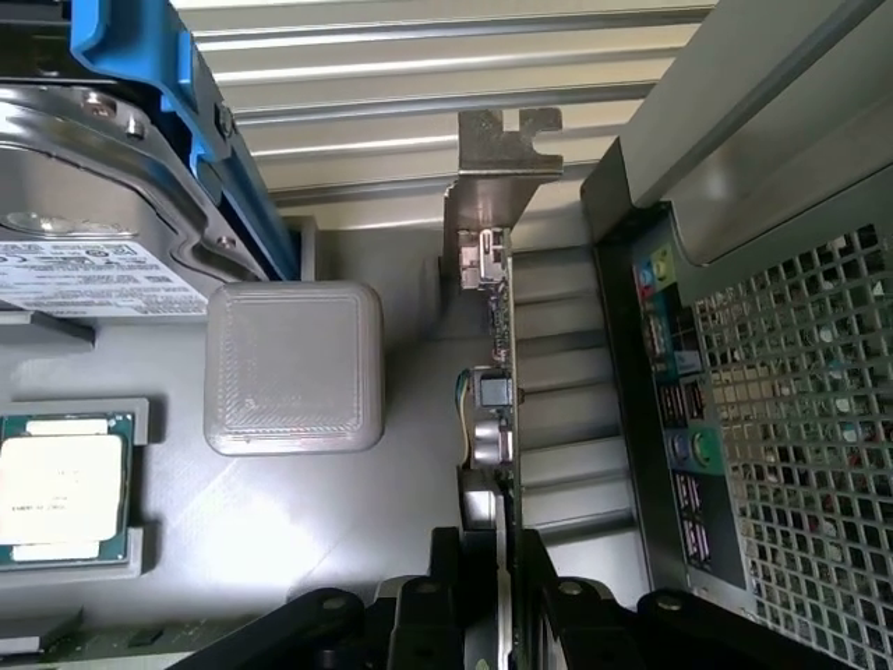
**Find the true width of the grey block. Use meters.**
0.029m

**What's the distance to the processor chip from the camera position? Use meters.**
0.196m

**Now find how far the gpu @ (497, 404) is from the grey tray @ (349, 532). Use meters.**
0.115m

**How much distance separates the camera from the blue caddy? Use meters.**
0.113m

